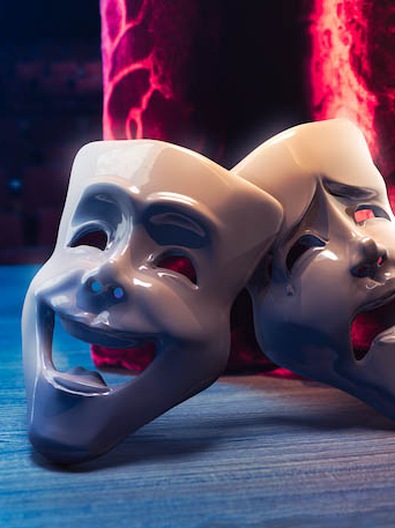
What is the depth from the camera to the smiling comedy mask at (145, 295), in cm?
72.6
